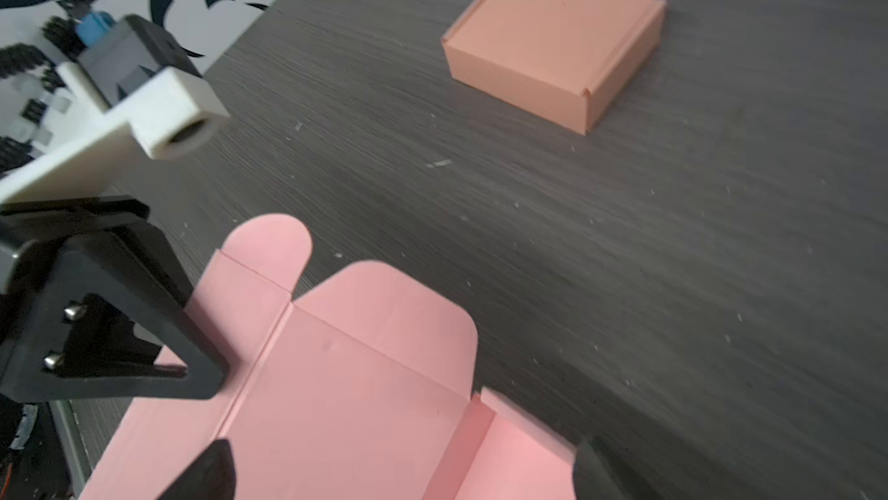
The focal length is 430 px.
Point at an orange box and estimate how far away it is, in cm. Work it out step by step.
Position in the image: (549, 41)
Endpoints: (472, 2), (636, 72)
Apparent span = sqrt((636 - 472)^2 + (72 - 2)^2) = 178 px
True span ≈ 15.9 cm
Depth = focal length * true span / apparent span = 430 * 15.9 / 178 = 38.4 cm
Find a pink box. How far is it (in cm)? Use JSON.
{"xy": [407, 488], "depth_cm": 20.0}
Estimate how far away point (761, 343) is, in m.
0.242
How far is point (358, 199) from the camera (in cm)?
40.4
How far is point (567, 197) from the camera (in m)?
0.328
